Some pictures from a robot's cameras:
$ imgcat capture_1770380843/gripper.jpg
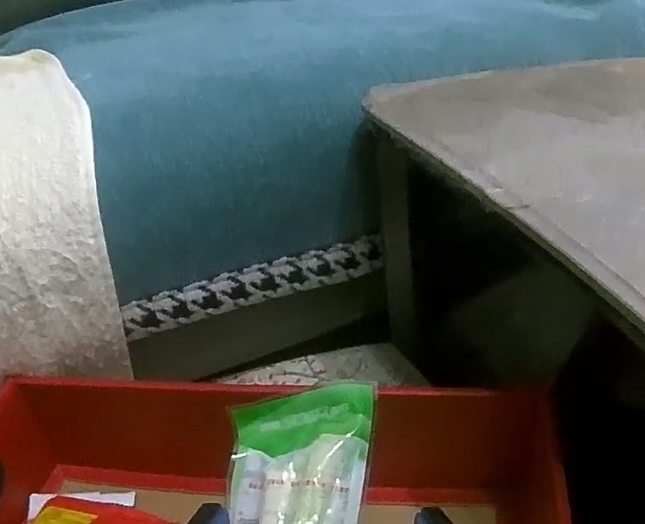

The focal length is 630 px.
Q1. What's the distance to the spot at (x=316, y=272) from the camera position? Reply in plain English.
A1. 367mm, roughly.

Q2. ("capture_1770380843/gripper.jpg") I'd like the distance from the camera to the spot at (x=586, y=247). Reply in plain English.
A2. The depth is 199mm.

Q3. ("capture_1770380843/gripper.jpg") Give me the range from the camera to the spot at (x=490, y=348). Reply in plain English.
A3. I'd say 303mm.

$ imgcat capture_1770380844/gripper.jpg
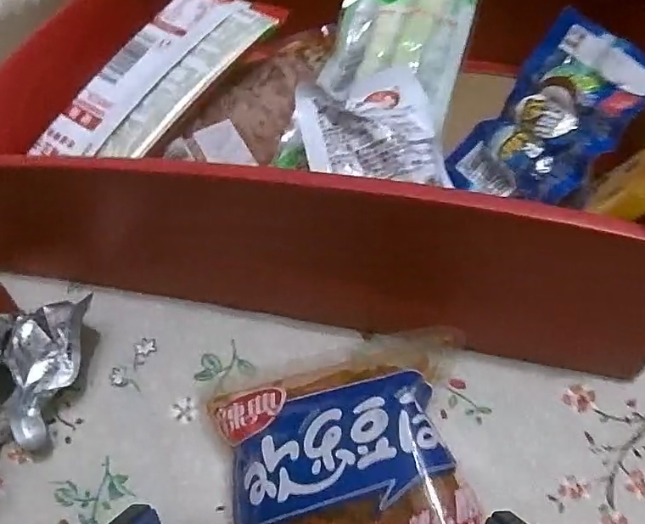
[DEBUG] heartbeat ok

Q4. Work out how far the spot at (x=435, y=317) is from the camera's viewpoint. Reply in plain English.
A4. The spot at (x=435, y=317) sits about 201mm away.

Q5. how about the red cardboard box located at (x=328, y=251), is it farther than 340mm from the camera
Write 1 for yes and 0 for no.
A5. 0

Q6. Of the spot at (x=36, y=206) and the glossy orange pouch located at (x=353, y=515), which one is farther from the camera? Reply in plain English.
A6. The spot at (x=36, y=206).

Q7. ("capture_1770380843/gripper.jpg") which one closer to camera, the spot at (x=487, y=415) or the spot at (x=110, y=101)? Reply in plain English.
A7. That would be the spot at (x=487, y=415).

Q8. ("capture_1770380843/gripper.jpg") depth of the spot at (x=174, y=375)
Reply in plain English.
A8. Maybe 367mm.

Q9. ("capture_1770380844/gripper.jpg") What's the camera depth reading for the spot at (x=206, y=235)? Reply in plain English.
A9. Estimated at 203mm.

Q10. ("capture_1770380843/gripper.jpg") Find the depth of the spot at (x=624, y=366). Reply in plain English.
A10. 190mm, roughly.

